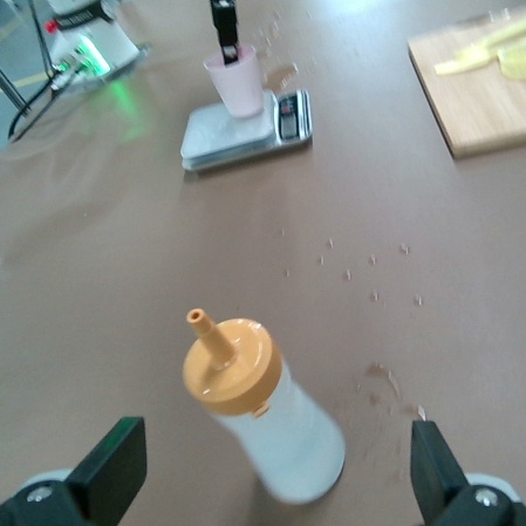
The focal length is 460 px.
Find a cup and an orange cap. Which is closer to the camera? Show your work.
Cup: pixel (237, 81), depth ~ 64.3 cm
Orange cap: pixel (234, 361), depth ~ 24.4 cm
Depths: 24.4 < 64.3
Closer: orange cap
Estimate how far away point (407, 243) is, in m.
0.489
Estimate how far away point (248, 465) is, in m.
0.370
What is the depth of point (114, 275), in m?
0.580
